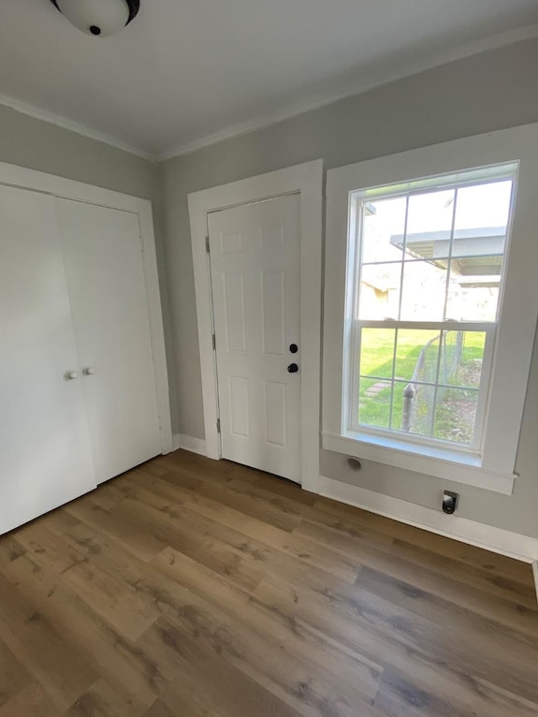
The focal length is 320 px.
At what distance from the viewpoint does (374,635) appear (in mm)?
1280

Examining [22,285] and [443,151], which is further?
[22,285]

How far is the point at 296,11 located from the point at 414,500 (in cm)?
237

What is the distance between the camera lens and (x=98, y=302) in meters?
2.26

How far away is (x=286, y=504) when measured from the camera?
2.13 meters

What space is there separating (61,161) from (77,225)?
36 cm

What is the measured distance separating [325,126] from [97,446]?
2526 millimetres

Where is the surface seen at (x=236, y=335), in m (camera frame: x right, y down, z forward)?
(-0.25, -0.16, 2.44)

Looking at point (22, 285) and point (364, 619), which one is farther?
point (22, 285)

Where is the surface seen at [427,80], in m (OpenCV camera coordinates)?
(0.75, -1.30, 1.59)

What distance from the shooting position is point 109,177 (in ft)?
7.55

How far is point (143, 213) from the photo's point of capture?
2.50m

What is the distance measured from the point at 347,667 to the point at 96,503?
5.88ft

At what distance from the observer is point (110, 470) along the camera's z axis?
2432 mm

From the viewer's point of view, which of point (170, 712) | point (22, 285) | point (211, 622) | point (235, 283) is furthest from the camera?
point (235, 283)

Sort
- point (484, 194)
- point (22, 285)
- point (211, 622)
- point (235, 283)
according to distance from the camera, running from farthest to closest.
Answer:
point (235, 283)
point (22, 285)
point (484, 194)
point (211, 622)

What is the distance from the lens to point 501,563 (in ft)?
5.26

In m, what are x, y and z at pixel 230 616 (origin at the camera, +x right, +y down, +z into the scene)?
(-0.17, 1.13, 1.37)

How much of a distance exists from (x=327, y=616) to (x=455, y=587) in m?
0.64

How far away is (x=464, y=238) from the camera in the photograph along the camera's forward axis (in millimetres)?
1629

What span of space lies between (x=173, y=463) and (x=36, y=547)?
1051 mm

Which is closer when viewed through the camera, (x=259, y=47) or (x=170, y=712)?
(x=170, y=712)

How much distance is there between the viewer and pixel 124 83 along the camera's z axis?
68.2 inches
